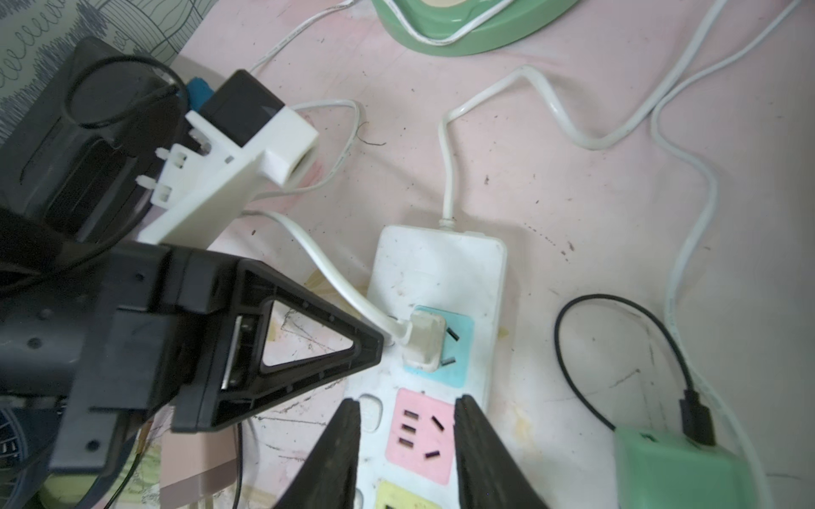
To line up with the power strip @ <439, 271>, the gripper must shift right.
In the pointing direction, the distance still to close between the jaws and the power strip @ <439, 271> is 8 centimetres.
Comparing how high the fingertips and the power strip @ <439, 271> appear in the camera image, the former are lower.
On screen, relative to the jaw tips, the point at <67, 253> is higher.
